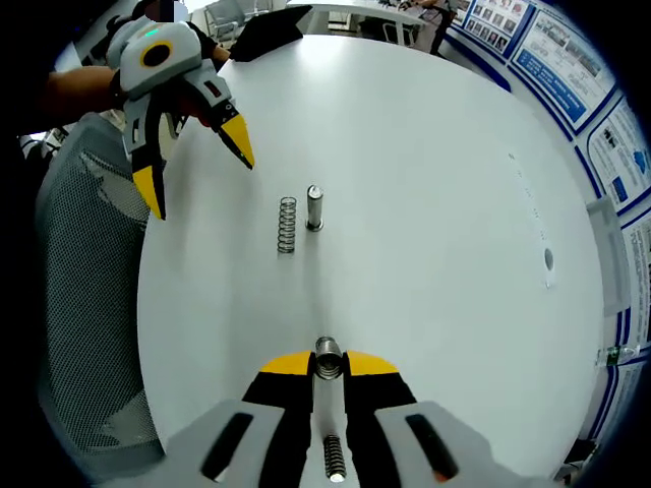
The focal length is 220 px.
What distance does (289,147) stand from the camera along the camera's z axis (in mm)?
227

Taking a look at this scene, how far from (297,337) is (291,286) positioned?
44mm

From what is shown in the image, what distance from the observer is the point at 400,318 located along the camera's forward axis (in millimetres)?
181

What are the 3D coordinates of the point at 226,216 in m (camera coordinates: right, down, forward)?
(-0.104, -0.036, 0.197)

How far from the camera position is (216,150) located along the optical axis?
0.727 feet

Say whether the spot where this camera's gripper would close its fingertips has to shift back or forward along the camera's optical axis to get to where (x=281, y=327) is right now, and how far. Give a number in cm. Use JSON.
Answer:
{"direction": "forward", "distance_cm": 4.7}

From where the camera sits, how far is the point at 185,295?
17.1 centimetres

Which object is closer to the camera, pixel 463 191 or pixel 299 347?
pixel 299 347

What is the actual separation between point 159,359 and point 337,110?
37.7 cm

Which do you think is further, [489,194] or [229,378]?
[489,194]

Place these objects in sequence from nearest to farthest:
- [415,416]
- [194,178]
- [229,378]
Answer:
[415,416], [229,378], [194,178]

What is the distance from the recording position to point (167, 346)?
154mm

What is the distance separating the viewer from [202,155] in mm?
219

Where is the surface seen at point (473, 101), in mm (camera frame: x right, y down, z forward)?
(343, -358, 329)

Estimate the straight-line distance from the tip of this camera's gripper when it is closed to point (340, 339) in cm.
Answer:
4.9

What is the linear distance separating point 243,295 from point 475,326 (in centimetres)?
23.7

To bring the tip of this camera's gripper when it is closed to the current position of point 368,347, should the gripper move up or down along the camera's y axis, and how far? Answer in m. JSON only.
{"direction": "down", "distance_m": 0.021}

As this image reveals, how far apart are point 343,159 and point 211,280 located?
189mm

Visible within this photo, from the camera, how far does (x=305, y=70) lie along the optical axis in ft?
0.957

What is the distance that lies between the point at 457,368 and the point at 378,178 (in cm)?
22.2

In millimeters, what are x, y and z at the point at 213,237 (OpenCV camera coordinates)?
(-115, -14, 190)

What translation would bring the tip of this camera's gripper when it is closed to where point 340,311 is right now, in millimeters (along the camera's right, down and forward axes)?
(5, -10, 54)

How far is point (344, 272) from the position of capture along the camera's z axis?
190 millimetres

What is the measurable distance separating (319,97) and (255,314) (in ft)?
1.002

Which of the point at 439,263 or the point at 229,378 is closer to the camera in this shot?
the point at 229,378

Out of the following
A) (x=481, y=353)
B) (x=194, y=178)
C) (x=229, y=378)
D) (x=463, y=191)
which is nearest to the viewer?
(x=229, y=378)

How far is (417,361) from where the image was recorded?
0.170 m
